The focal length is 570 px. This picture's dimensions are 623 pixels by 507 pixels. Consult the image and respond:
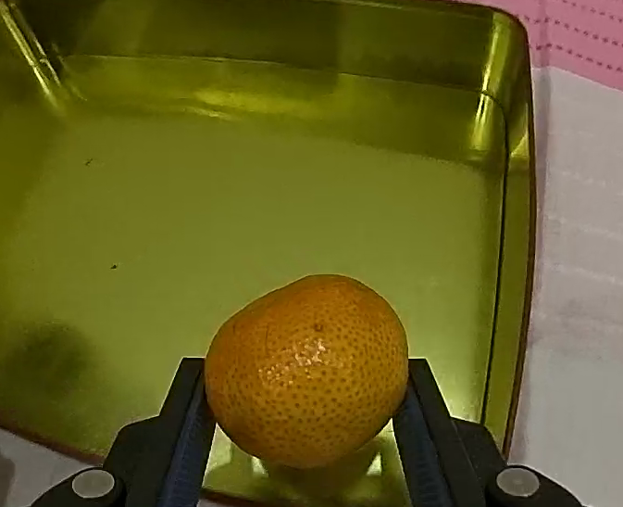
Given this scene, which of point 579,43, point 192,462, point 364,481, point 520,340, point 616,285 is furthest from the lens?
point 579,43

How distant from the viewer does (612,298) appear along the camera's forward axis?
0.187 m

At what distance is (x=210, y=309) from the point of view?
19.8 cm

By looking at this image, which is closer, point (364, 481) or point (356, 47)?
point (364, 481)

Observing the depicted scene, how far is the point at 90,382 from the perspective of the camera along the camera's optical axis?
0.189 metres

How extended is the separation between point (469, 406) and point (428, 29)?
13.8 cm

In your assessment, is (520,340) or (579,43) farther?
(579,43)

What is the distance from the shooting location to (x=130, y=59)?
0.256 m

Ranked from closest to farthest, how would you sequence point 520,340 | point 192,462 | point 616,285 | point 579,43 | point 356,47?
point 192,462, point 520,340, point 616,285, point 356,47, point 579,43

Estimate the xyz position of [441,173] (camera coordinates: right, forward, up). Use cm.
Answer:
(5.0, 21.5, 3.0)

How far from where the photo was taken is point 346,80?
0.238 m

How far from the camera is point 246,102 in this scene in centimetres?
23.8

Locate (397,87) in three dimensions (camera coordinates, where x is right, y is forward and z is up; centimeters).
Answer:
(3.7, 23.3, 7.0)

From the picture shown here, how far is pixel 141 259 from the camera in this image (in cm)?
20.9

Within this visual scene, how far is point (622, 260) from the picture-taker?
19.3 cm

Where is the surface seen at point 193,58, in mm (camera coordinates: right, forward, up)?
(-55, 251, 90)

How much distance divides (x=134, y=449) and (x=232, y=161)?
153mm

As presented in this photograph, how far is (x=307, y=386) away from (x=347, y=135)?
14.7 centimetres

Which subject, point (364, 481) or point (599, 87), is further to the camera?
point (599, 87)

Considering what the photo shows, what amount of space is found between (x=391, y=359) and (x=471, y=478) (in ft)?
0.098

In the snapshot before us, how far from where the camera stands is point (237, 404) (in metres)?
0.101

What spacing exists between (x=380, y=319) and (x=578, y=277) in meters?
0.118

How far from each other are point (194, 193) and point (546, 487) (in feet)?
0.575
